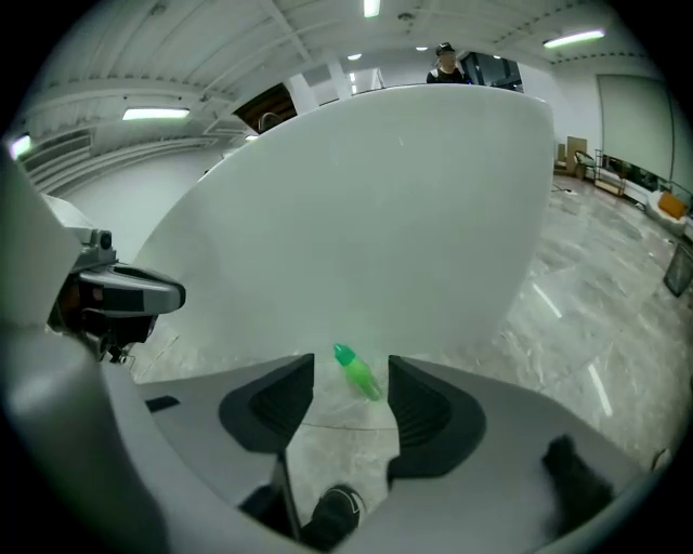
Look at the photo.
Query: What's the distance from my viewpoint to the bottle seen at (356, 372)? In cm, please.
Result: It's 29.3 centimeters away.
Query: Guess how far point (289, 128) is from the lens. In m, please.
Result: I'd estimate 0.148 meters.
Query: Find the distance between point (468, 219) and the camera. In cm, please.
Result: Around 20.1 centimeters.
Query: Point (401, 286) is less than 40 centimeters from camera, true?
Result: yes
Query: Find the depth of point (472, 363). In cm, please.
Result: The camera is 37.4 centimeters from point (472, 363).
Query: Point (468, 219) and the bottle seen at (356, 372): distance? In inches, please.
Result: It comes to 12.9 inches.
